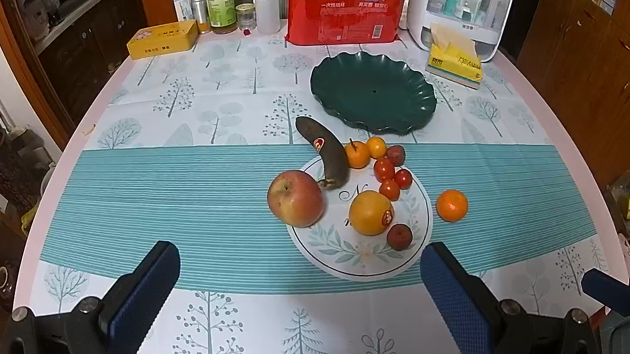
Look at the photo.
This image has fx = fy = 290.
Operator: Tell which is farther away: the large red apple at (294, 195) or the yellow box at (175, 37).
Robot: The yellow box
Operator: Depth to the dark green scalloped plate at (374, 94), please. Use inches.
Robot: About 20.7 in
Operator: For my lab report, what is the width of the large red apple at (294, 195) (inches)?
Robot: About 2.8 in
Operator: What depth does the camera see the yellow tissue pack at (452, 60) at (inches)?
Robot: About 21.7 in
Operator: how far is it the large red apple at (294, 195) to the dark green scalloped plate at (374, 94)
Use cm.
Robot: About 30.2 cm
